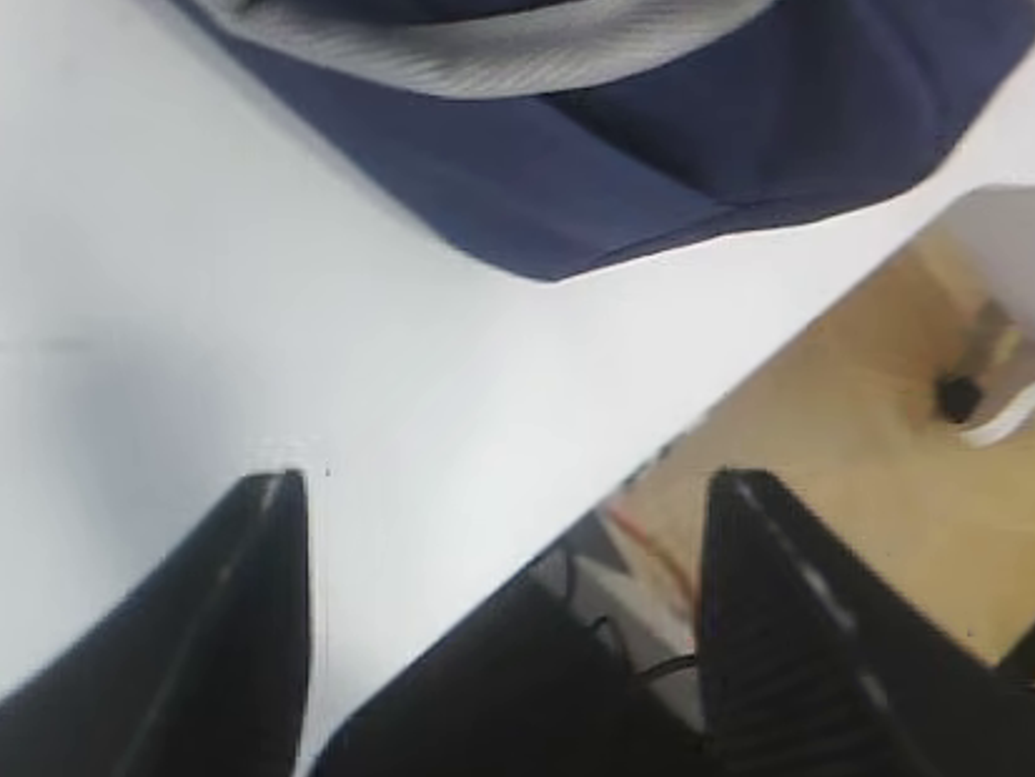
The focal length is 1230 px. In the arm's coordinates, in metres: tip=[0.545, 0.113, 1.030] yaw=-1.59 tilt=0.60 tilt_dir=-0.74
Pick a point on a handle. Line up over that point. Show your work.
Handle: pixel (512, 38)
Going straight down, the gripper lands at: (132, 404)
Offset right in the image ≈ 0.042 m
Offset up in the image ≈ 0.075 m
Image right, in the arm's axes = (cos(yaw), sin(yaw)) = (cos(-1.59), sin(-1.59)) = (-0.019, -1.000)
Image up, in the arm's axes = (-sin(yaw), cos(yaw)) = (1.000, -0.019)
Move = offset right × image right + offset up × image up = 0.042 × (-0.019, -1.000) + 0.075 × (1.000, -0.019) = (0.074, -0.043) m
Target = tip + move = (0.545, 0.113) + (0.074, -0.043) = (0.619, 0.070) m
Distance to move = √(0.074² + (-0.043)²) = 0.086 m
Lined up to begin with (within 0.02 m)? 0.086 ≥ 0.02, so no
